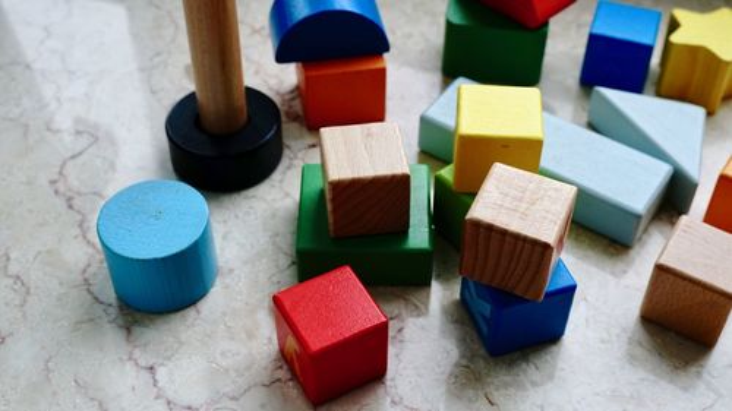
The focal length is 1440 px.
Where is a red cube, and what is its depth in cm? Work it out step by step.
Location: (331, 334)
Edges: (316, 277), (347, 391)
Size in pixels = sqrt((347 - 316)^2 + (391 - 277)^2) = 118 px
Actual size ≈ 3.8 cm
Depth = focal length * actual size / size in pixels = 1440 * 3.8 / 118 = 46.4 cm
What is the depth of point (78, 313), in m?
0.493
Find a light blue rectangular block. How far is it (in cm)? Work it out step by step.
Location: (605, 179)
Edges: (545, 127), (650, 218)
Size in pixels = sqrt((650 - 545)^2 + (218 - 127)^2) = 139 px
Actual size ≈ 5.0 cm
Depth = focal length * actual size / size in pixels = 1440 * 5.0 / 139 = 51.8 cm
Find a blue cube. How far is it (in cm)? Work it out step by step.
Location: (518, 313)
Edges: (473, 321), (571, 304)
Size in pixels = sqrt((571 - 473)^2 + (321 - 304)^2) = 99 px
Actual size ≈ 3.3 cm
Depth = focal length * actual size / size in pixels = 1440 * 3.3 / 99 = 48.0 cm
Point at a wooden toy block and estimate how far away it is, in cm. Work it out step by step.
Location: (516, 231)
Edges: (497, 287), (536, 174)
Size in pixels = sqrt((536 - 497)^2 + (287 - 174)^2) = 120 px
Actual size ≈ 3.8 cm
Depth = focal length * actual size / size in pixels = 1440 * 3.8 / 120 = 45.6 cm
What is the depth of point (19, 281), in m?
0.502
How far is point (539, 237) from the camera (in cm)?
44.8
